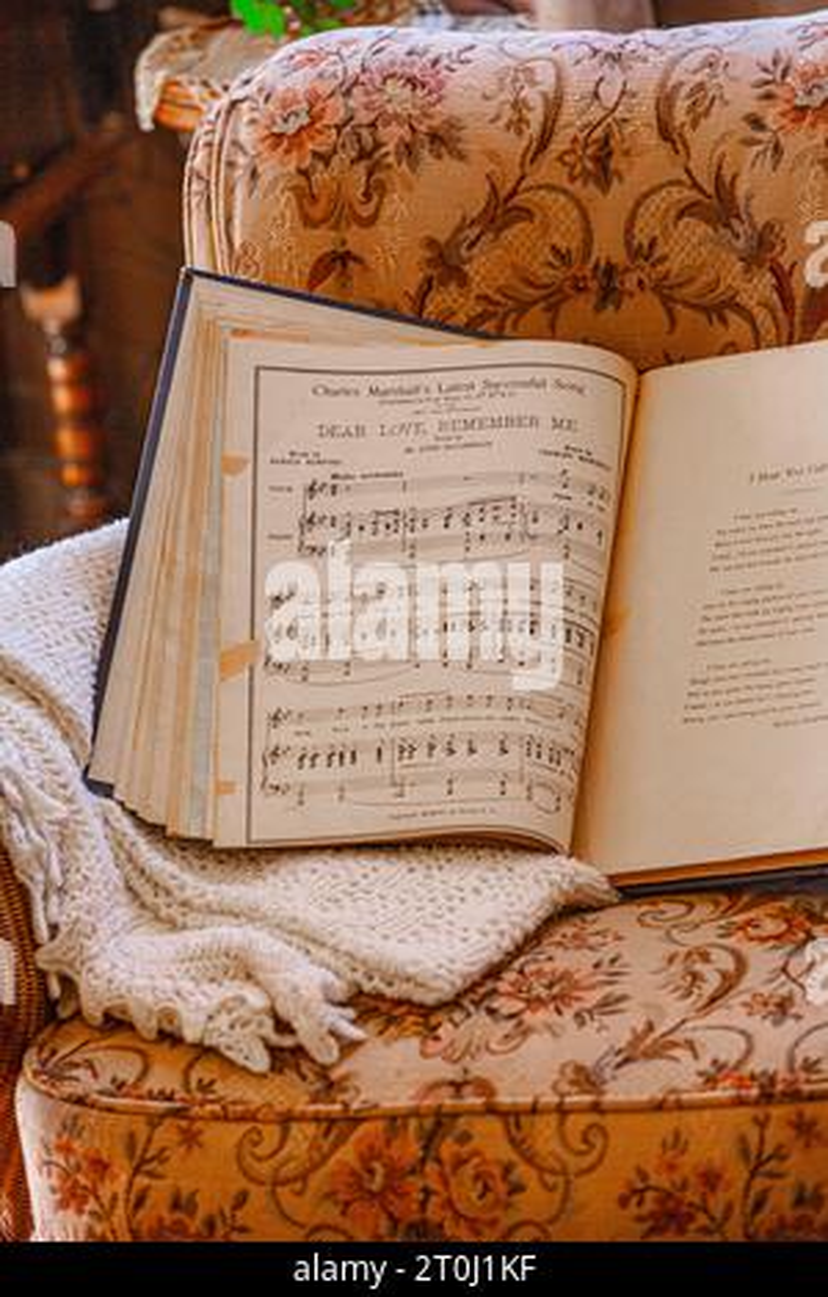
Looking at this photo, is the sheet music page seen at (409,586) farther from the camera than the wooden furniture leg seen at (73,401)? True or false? False.
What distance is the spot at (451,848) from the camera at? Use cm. 185.8 cm.
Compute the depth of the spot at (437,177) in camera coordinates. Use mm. 2028 mm.
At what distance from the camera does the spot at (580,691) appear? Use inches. 74.6 in.
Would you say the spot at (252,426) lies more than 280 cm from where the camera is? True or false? False.
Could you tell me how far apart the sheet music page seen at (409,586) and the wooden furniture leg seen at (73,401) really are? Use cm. 110.0 cm.
